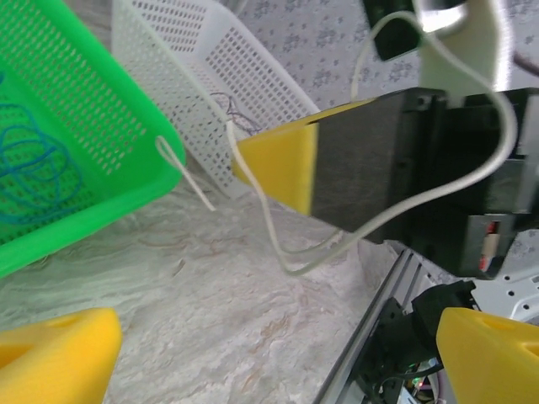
Where does the green plastic basket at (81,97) lie vertically with respect to the gripper's line of approach, according to the wrist camera? No need to be exact. Write numbers in words.
up three centimetres
Tell me which way, left or right, the TCP should go for the green plastic basket.
left
Teleop check — nudging the hand 20 centimetres forward, would it still be short of the green plastic basket? Return a boolean.
true
